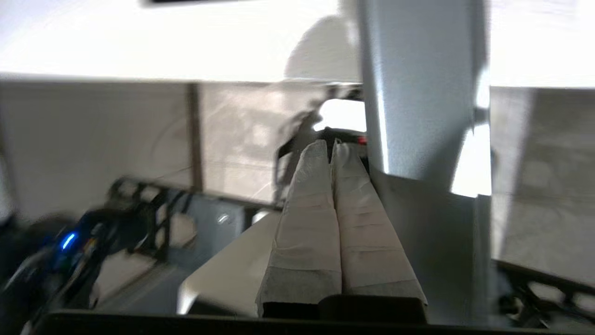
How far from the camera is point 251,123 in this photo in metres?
1.173

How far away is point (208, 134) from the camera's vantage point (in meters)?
1.246

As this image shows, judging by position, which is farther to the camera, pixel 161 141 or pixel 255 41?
pixel 161 141

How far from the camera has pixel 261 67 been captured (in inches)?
14.51

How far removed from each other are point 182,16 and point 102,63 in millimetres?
152

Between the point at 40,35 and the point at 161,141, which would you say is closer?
the point at 40,35

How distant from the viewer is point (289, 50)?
0.356 m

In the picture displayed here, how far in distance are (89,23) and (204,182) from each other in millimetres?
943

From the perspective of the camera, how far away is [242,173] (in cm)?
125.3

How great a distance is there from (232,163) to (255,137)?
16.3cm

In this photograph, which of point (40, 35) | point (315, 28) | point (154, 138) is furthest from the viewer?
point (154, 138)

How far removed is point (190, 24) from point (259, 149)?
816mm

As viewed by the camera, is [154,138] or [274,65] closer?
[274,65]

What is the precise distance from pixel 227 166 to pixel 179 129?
258 millimetres

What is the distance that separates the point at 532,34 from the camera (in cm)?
28.8

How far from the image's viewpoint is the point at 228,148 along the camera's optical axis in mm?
1238

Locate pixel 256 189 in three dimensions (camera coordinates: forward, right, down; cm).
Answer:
(125.4, -17.3, 8.5)

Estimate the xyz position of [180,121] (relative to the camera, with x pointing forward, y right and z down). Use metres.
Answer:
(1.105, -0.434, -0.175)

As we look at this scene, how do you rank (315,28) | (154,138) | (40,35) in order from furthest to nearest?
(154,138) → (40,35) → (315,28)

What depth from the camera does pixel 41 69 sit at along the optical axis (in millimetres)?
474

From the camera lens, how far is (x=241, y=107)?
116.5cm

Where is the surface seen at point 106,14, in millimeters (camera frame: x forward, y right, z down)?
(419, -270, -218)

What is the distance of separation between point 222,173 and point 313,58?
100.7 cm
